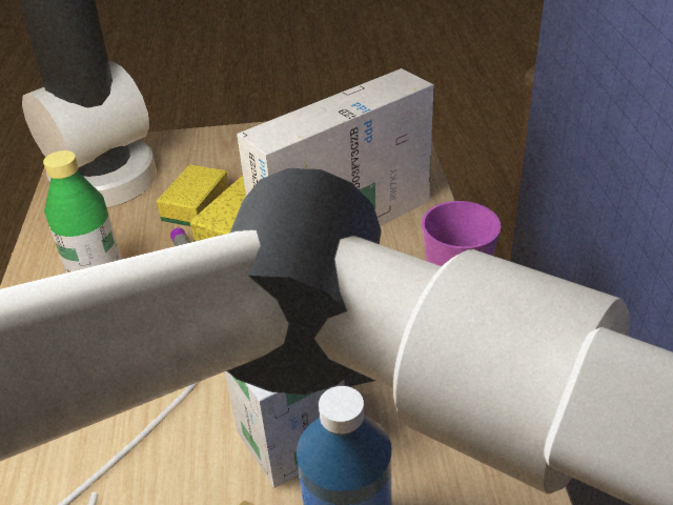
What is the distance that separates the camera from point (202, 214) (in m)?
0.905

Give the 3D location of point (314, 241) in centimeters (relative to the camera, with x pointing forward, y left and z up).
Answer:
(29.7, 0.8, 0.4)

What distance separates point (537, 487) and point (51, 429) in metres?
0.158

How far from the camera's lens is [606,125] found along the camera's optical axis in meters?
0.910

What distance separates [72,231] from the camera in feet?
2.483

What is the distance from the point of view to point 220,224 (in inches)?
34.91

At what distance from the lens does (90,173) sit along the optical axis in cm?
97.8

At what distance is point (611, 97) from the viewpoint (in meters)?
0.888

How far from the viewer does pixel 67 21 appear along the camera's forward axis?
847mm

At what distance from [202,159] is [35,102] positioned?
0.780 ft

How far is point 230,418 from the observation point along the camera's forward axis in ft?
2.329

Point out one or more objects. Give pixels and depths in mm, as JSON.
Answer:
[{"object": "sponge", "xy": [191, 194], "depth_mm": 944}, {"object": "bottle", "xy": [78, 216], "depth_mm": 750}]

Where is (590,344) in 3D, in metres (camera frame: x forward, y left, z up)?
(0.210, -0.071, -0.026)

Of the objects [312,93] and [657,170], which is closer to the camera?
[657,170]

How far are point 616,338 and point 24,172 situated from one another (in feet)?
8.491

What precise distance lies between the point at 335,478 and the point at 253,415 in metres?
0.121
